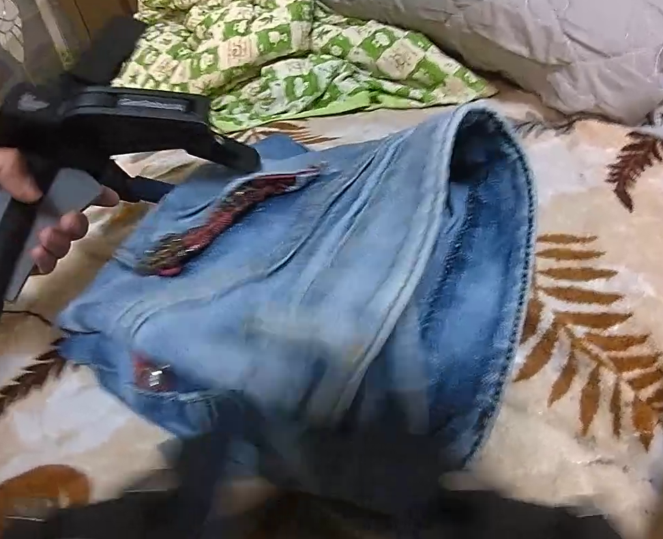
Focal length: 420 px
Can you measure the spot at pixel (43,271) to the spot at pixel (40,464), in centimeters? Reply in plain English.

Estimated: 11.5 cm.

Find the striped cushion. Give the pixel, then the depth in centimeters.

I can't answer that: there isn't a striped cushion in the photo.

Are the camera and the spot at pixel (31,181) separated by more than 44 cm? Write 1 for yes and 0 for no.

0

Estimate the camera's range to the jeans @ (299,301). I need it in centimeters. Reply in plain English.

14.3 cm, roughly.

